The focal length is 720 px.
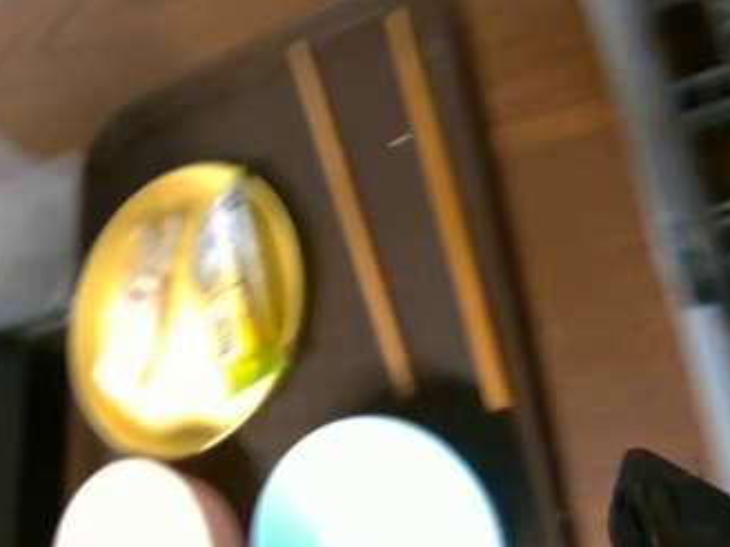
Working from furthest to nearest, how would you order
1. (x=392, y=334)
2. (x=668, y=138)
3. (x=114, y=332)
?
(x=114, y=332) → (x=392, y=334) → (x=668, y=138)

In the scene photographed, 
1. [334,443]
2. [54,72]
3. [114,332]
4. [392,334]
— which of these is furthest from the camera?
[54,72]

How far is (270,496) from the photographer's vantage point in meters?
0.350

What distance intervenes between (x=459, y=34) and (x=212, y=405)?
0.260 meters

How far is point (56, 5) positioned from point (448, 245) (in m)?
0.459

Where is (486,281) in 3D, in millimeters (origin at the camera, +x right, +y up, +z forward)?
(59, -4, 371)

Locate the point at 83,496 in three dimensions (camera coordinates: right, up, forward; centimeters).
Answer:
(-16.4, -13.1, 40.7)

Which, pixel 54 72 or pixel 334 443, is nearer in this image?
pixel 334 443

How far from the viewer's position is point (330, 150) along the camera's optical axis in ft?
1.417

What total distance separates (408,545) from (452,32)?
10.73 inches

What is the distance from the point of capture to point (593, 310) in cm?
34.9

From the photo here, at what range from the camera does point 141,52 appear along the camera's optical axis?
1.788ft

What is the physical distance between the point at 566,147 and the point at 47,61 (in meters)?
0.466

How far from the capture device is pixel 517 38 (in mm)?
396

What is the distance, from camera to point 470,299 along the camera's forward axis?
0.373 metres

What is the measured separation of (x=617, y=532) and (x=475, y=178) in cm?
31.2

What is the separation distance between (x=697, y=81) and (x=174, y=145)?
0.324m

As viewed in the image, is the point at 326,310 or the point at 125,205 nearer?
the point at 326,310

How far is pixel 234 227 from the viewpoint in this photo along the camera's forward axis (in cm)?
41.0

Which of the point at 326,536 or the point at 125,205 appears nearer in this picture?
the point at 326,536

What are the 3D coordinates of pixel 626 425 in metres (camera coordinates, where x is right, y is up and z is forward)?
(0.112, -0.066, 0.332)

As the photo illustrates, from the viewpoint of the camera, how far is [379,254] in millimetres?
403

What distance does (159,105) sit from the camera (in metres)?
0.510
